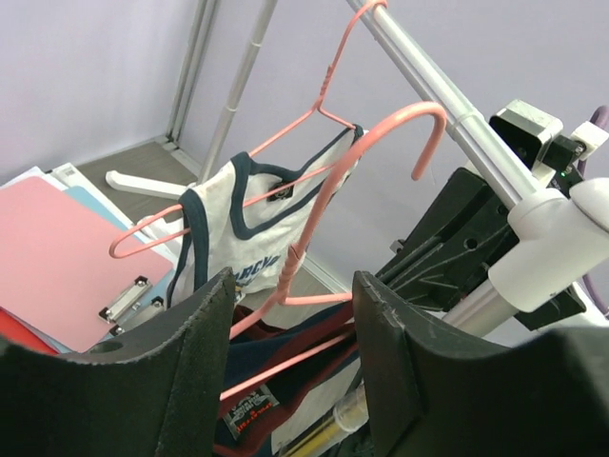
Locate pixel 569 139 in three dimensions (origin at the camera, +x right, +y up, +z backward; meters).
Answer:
(0.181, 0.062, -0.252)

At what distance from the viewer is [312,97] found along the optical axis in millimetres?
775

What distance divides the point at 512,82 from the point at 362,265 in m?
0.489

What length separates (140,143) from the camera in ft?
2.953

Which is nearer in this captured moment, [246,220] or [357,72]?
[246,220]

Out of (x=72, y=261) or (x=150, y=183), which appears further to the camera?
(x=150, y=183)

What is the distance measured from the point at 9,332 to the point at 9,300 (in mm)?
48

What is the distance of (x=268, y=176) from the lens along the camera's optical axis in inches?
16.45

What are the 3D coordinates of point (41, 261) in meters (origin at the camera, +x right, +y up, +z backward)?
(-0.417, -0.049, -0.584)

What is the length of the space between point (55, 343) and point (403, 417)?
0.584 m

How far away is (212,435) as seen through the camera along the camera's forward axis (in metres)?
0.112

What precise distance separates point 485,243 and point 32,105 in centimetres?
71.9

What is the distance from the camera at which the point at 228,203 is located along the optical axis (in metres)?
0.352

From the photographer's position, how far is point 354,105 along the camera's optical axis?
0.740 m

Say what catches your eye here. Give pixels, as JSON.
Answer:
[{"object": "back hanger", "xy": [330, 78]}]

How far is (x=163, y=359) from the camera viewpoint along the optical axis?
71 millimetres

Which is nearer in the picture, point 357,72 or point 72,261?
point 72,261

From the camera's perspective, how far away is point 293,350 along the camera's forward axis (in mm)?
281
